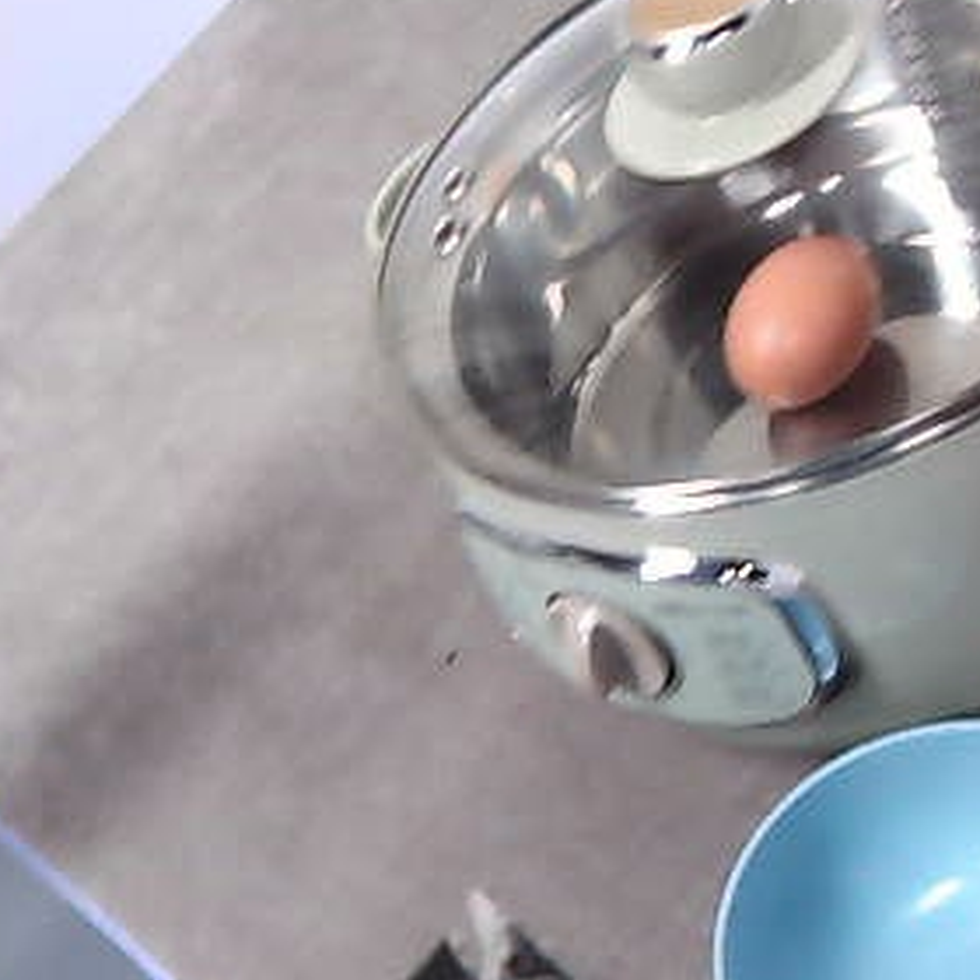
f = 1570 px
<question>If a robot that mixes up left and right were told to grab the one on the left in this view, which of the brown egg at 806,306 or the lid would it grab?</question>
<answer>The lid</answer>
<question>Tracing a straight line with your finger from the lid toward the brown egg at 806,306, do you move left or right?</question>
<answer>Left</answer>
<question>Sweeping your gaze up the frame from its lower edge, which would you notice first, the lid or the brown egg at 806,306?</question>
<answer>The brown egg</answer>
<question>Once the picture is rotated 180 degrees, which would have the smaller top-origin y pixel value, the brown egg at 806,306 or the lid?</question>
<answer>The brown egg</answer>
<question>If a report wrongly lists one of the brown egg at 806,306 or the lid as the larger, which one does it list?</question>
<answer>The brown egg</answer>
